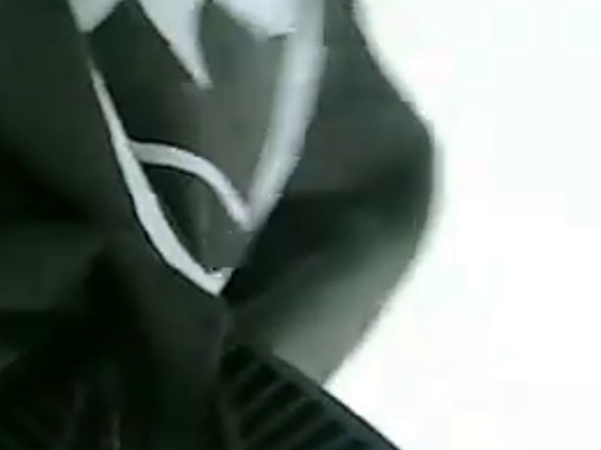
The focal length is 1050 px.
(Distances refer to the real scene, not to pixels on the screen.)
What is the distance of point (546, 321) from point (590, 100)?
5.4 centimetres

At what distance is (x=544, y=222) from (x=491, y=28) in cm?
4.9

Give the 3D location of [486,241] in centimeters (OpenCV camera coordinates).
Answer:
(4.4, 0.4, 25.6)

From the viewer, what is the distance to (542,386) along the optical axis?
267 mm

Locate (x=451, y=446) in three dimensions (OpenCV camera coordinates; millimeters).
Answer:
(36, 53, 261)

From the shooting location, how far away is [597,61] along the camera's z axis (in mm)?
259

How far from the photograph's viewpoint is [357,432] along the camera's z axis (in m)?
0.11

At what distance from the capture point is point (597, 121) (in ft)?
0.86

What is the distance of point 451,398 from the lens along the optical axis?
0.26 meters

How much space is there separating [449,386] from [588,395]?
0.04 meters

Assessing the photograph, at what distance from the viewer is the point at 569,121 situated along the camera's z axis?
10.18 inches

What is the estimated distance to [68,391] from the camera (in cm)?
11.6

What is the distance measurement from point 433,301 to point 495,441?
1.57 inches

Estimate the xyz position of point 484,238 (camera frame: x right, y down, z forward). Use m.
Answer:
(0.043, 0.003, 0.256)

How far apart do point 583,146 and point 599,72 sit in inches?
0.71

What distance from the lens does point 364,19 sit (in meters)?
0.24

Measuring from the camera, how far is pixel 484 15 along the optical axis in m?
0.25
